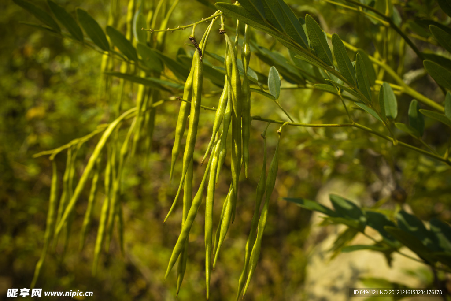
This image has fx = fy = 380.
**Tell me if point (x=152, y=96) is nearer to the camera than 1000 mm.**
yes

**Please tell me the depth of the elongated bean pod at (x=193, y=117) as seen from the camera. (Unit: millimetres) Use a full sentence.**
Looking through the camera, the elongated bean pod at (x=193, y=117) is about 239 mm away.

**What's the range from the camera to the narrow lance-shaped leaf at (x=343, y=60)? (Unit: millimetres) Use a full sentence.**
From the viewpoint of this photo, the narrow lance-shaped leaf at (x=343, y=60) is 264 mm away.

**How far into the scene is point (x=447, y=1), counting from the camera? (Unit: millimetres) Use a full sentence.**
The image puts point (x=447, y=1) at a depth of 266 mm.

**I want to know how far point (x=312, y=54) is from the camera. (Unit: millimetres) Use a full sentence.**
The range from the camera to point (x=312, y=54) is 254 mm.

